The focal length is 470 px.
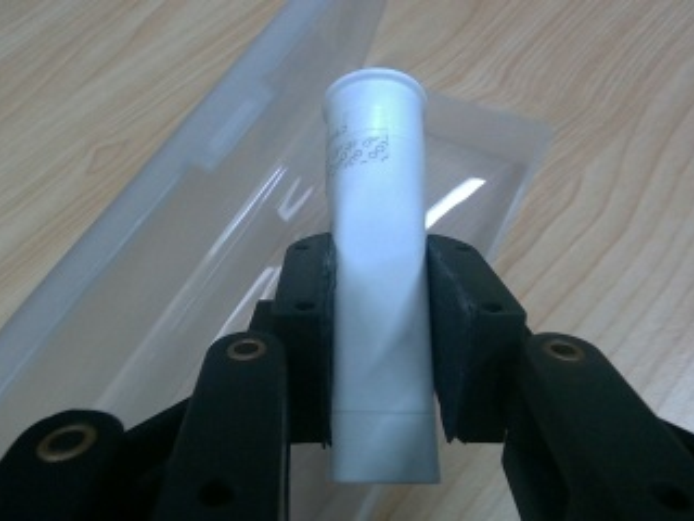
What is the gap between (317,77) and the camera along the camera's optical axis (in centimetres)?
14.1

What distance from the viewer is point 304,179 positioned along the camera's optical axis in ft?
0.56

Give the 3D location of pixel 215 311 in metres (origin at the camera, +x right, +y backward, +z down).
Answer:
(-0.044, -0.156, 0.017)

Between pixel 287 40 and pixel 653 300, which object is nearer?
pixel 287 40

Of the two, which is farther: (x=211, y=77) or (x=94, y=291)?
(x=211, y=77)

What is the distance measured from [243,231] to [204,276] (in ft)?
0.07

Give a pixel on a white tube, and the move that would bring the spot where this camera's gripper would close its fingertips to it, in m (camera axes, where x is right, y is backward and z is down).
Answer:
[376, 215], offset (-0.001, 0.016, -0.016)

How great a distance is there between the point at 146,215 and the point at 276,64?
37 mm

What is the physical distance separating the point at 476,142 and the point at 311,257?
0.10m

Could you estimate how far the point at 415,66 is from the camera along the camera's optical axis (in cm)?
20.0

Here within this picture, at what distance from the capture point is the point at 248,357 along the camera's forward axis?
0.07 m

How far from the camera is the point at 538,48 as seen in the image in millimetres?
196

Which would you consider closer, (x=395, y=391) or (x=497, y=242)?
(x=395, y=391)

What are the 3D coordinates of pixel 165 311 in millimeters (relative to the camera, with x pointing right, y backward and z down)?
(-61, -156, 17)

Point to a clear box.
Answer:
(200, 215)

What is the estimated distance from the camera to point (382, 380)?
0.09 meters

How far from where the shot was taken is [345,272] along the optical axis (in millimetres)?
96

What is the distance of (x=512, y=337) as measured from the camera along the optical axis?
0.248 feet

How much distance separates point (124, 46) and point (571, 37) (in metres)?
0.21
